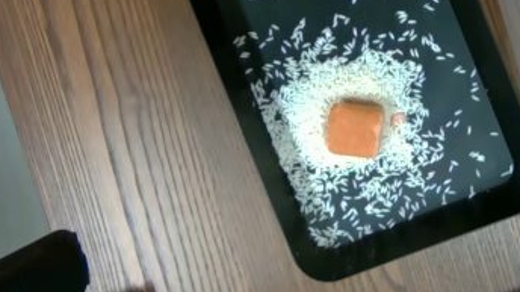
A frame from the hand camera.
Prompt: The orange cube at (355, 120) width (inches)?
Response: 1.5 in

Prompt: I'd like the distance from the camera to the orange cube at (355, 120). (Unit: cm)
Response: 35.6 cm

